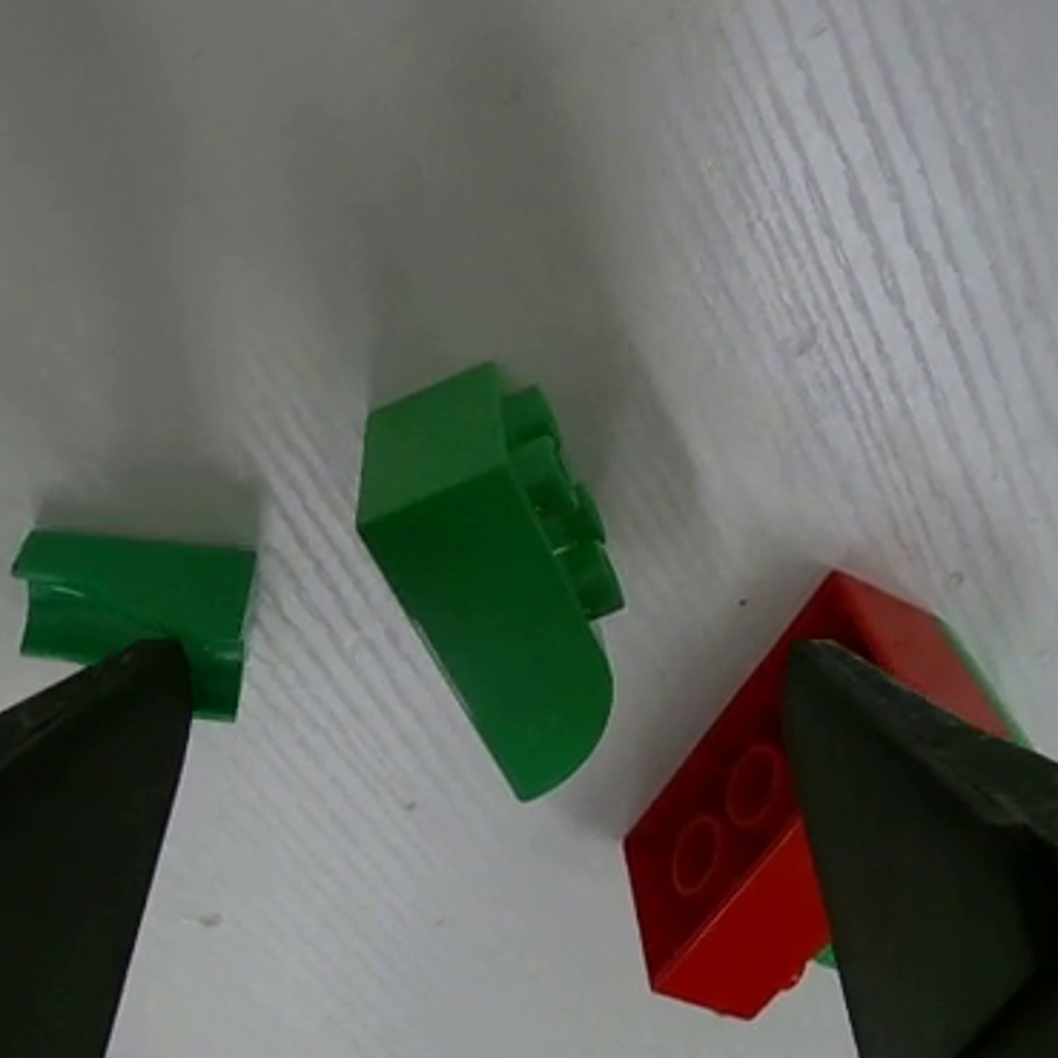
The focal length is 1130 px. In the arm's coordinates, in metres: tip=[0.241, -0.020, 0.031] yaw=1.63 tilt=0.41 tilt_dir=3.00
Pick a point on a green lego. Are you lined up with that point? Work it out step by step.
Green lego: at (480, 554)
Where the gripper would land: (477, 662)
Gap right in the picture ≈ 0.000 m
Gap up in the picture ≈ 0.022 m
Picture right, in the arm's axes = (cos(yaw), sin(yaw)) = (cos(1.63), sin(1.63)) = (-0.059, 0.998)
Picture up, in the arm's axes = (-sin(yaw), cos(yaw)) = (-0.998, -0.059)
Move = gap right · picture right + gap up · picture up = 0.000 · (-0.059, 0.998) + 0.022 · (-0.998, -0.059) = (-0.022, -0.001) m
Target = tip + move = (0.241, -0.020) + (-0.022, -0.001) = (0.219, -0.021) m
Length of the move = √((-0.022)² + (-0.001)²) = 0.022 m
Lined up (within 0.02 m)? 0.022 ≥ 0.02, so no
